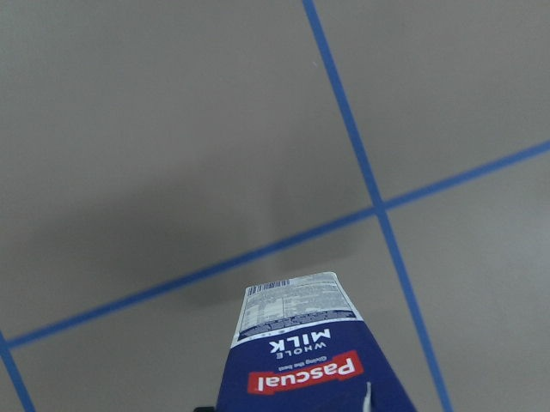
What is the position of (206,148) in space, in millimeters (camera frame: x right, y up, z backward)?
(-64, 56, -373)

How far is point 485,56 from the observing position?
379mm

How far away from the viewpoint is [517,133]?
0.381 meters

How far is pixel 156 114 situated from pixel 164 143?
0.028 meters

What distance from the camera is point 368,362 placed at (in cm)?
19.1

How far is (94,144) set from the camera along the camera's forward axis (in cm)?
37.1

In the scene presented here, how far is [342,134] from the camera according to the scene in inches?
14.81

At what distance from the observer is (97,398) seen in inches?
14.74

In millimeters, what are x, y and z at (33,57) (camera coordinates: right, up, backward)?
(-225, 140, -369)

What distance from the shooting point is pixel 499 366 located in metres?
0.384

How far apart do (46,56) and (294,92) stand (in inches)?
9.12

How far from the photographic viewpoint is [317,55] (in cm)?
37.5

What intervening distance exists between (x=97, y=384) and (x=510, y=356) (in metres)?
0.394

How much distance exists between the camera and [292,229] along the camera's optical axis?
37.6cm

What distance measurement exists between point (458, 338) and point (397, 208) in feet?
0.456

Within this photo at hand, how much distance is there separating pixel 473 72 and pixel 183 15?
0.915 feet

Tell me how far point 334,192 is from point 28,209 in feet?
0.936

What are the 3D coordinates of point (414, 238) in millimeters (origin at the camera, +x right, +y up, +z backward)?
(132, -28, -380)
